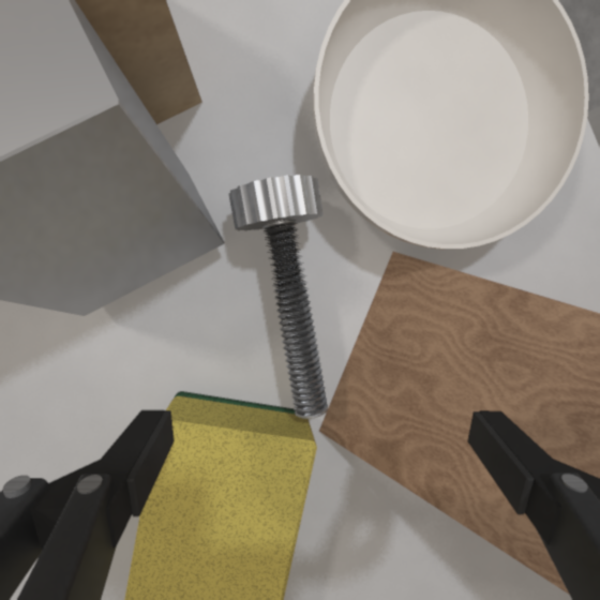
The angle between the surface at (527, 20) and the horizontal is 69°.
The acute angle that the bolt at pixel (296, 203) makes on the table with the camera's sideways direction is 80°.
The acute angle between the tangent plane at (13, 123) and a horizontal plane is 17°.
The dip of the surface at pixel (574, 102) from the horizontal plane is 85°.
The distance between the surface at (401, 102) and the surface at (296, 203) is 8 centimetres.
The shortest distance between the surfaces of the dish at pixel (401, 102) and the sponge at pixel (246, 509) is 9 centimetres.
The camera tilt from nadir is 9°.
